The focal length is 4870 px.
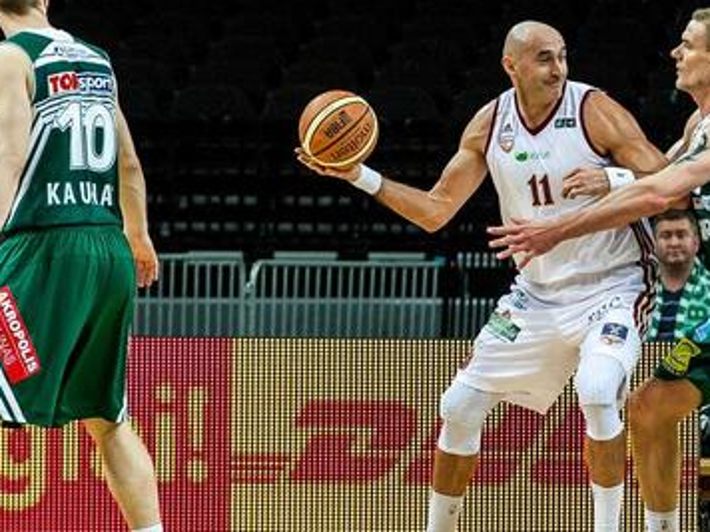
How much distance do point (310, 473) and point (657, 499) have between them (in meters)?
2.80

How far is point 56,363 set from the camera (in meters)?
14.6

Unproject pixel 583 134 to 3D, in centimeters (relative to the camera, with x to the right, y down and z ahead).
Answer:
(79, -46, 1685)

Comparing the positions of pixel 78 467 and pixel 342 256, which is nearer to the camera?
pixel 78 467

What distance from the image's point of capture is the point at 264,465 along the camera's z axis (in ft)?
64.3

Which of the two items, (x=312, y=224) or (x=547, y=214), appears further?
(x=312, y=224)

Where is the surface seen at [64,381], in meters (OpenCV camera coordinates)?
(-0.87, 0.35, 14.72)

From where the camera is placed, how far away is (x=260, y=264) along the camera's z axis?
87.1 ft

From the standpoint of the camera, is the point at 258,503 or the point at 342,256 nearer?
the point at 258,503

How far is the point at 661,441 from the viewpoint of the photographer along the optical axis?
55.6ft

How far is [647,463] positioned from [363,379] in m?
2.74

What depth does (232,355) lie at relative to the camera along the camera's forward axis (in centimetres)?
1965

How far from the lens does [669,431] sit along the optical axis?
55.6ft

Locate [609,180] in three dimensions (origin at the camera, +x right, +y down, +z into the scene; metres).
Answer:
(0.85, -0.29, 16.33)

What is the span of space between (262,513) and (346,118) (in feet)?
10.8

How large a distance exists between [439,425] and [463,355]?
38 cm

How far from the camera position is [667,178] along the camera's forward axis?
52.5 ft

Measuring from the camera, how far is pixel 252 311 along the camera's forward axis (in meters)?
26.3

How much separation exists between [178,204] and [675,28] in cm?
401

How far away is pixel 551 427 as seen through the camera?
19.5m

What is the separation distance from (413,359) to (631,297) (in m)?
2.77
